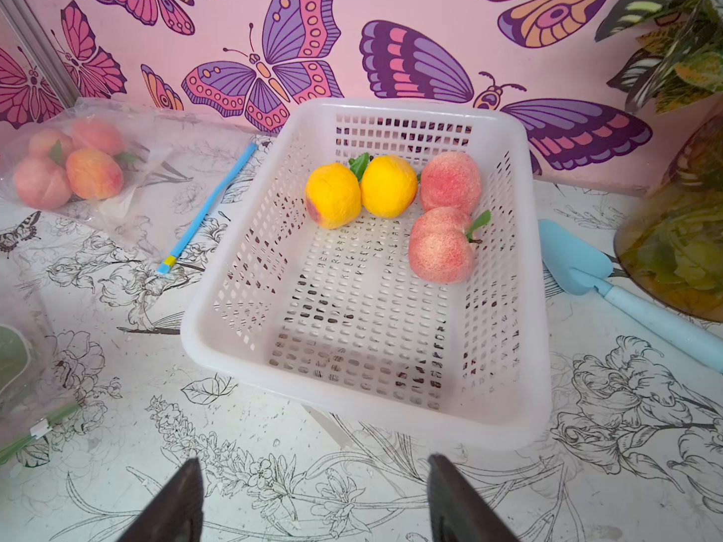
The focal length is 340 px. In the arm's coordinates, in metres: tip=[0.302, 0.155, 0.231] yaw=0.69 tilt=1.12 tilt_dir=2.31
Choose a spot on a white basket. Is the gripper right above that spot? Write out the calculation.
White basket: at (314, 315)
Spot straight below the gripper: (343, 532)
Error right in the picture: about -0.025 m
Error up in the picture: about 0.187 m
Picture right, in the arm's axes = (cos(yaw), sin(yaw)) = (cos(0.69), sin(0.69)) = (0.771, 0.637)
Picture up, in the arm's axes = (-sin(yaw), cos(yaw)) = (-0.637, 0.771)
Move = error right * picture right + error up * picture up = -0.025 * (0.771, 0.637) + 0.187 * (-0.637, 0.771) = (-0.138, 0.128) m
New position = tip + move = (0.302, 0.155) + (-0.138, 0.128) = (0.164, 0.283) m
Distance to move = sqrt((-0.138)^2 + 0.128^2) = 0.188 m
Lined up (within 0.02 m)? 0.188 >= 0.02, so no
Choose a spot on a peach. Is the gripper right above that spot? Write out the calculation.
Peach: at (450, 174)
Spot straight below the gripper: (343, 532)
Error right in the picture: about 0.134 m
Error up in the picture: about 0.303 m
Picture right, in the arm's axes = (cos(yaw), sin(yaw)) = (cos(0.69), sin(0.69)) = (0.771, 0.637)
Picture up, in the arm's axes = (-sin(yaw), cos(yaw)) = (-0.637, 0.771)
Move = error right * picture right + error up * picture up = 0.134 * (0.771, 0.637) + 0.303 * (-0.637, 0.771) = (-0.090, 0.319) m
New position = tip + move = (0.302, 0.155) + (-0.090, 0.319) = (0.212, 0.474) m
Distance to move = sqrt((-0.090)^2 + 0.319^2) = 0.331 m
Lined up (within 0.02 m)? 0.331 >= 0.02, so no
